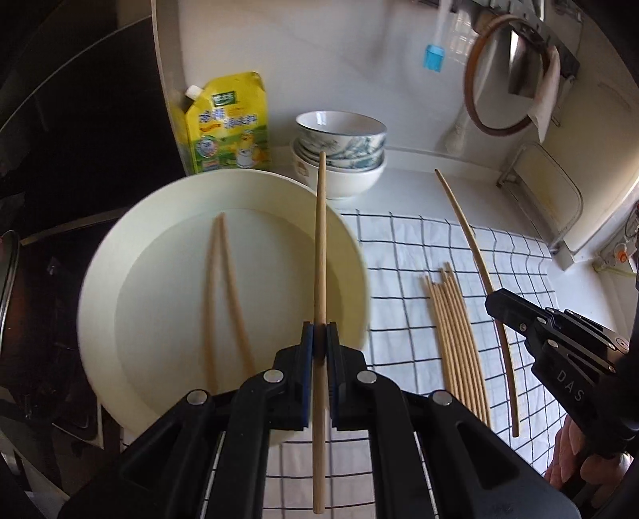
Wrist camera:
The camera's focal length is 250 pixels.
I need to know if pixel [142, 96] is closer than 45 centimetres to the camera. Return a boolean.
true
